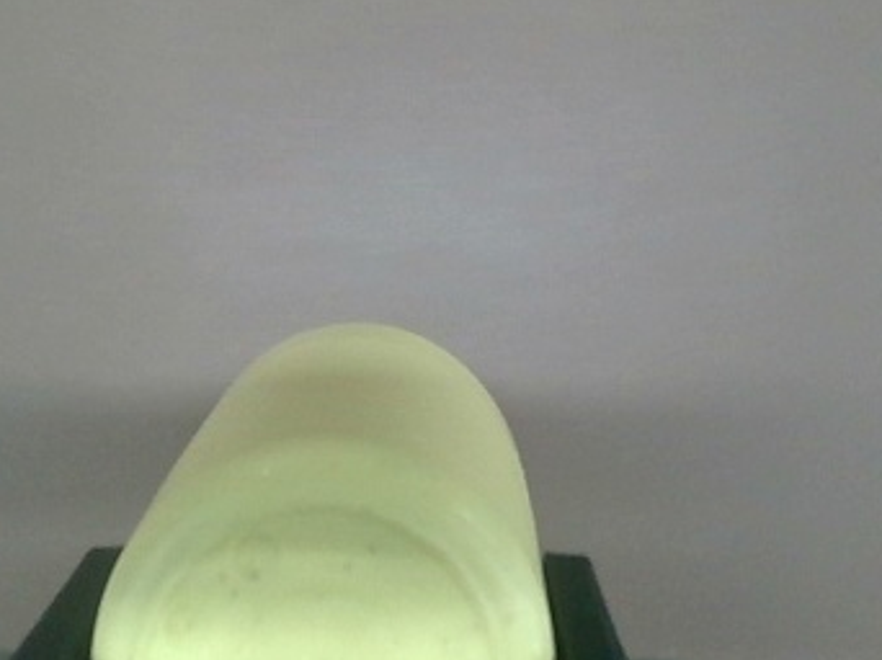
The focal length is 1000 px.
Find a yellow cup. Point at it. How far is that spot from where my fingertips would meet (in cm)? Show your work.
Where the fingertips would meet: at (345, 599), depth: about 16.4 cm
Yellow cup: at (321, 658), depth: about 12.0 cm
Forward = object depth - fingertip depth = 12.0 - 16.4 = -4.4 cm
Right of the fingertips: about 0.0 cm
Down from the fingertips: about -0.9 cm
Total distance = sqrt(forward^2 + right^2 + down^2) = sqrt((-4.4)^2 + 0.0^2 + (-0.9)^2) = 4.5 cm
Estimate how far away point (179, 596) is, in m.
0.122
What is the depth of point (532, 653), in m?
0.122
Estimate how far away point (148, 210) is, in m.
0.299
